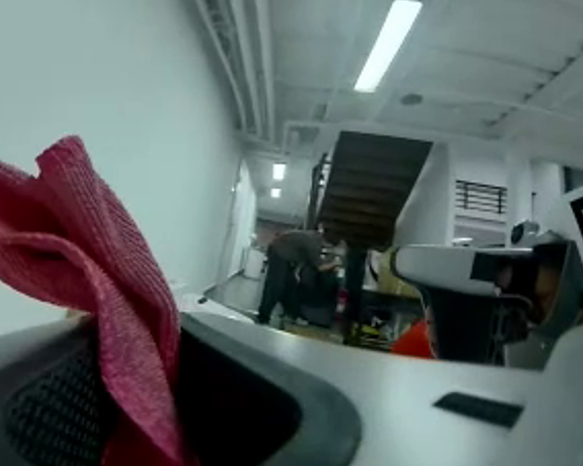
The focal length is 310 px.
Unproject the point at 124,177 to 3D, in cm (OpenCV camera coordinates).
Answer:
(-69.3, -22.1, 117.3)

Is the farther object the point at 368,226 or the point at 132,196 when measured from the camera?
the point at 368,226

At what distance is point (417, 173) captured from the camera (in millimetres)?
4137

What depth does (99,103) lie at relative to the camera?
86.7 cm

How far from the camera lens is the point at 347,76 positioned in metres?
2.81

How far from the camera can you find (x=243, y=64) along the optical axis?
2.25 meters

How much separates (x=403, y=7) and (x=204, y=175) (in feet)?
6.04

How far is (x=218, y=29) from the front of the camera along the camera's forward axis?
187.3 cm

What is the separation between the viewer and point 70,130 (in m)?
0.75

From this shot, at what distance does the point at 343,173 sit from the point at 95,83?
369.4 centimetres

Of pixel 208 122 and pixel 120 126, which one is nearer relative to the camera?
pixel 120 126

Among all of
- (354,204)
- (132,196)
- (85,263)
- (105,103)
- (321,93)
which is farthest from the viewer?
(354,204)

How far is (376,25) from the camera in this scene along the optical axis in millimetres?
2184

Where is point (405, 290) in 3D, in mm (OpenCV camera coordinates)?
(1066, 539, 3164)

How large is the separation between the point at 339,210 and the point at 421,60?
243.0 cm

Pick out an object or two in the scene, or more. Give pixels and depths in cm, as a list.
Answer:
- cloth (91, 278): 7.1 cm

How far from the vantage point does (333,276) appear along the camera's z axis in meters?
3.37

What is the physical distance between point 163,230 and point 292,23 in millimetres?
1885
